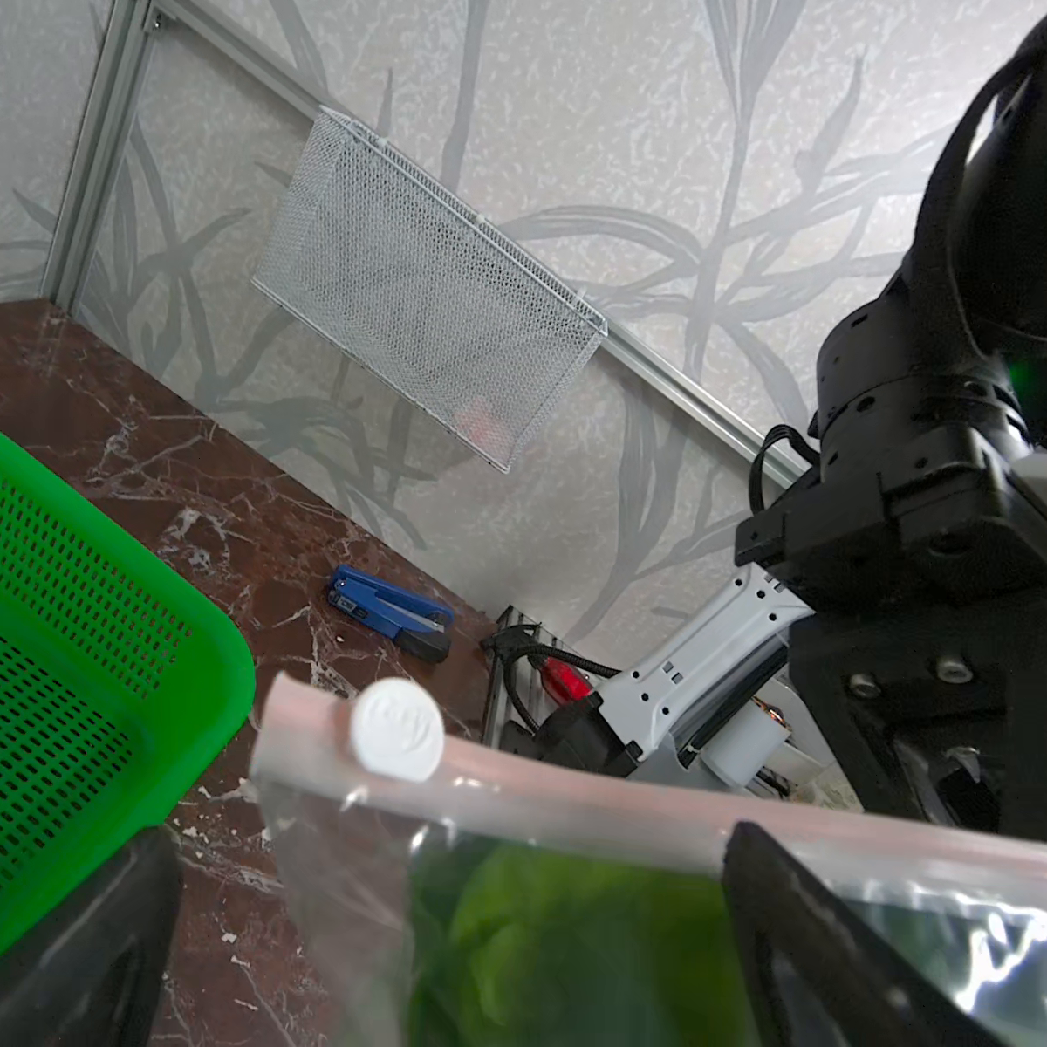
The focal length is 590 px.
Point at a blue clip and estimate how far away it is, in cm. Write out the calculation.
Location: (396, 612)
Edges: (326, 588), (449, 638)
Span in the image = √((449 - 326)² + (638 - 588)²) = 133 px
Physical span ≈ 14.8 cm
Distance from the camera = focal length · physical span / span in the image = 590 · 14.8 / 133 = 65.7 cm
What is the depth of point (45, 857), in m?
0.339
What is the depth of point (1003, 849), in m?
0.094
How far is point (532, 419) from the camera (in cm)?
69.5
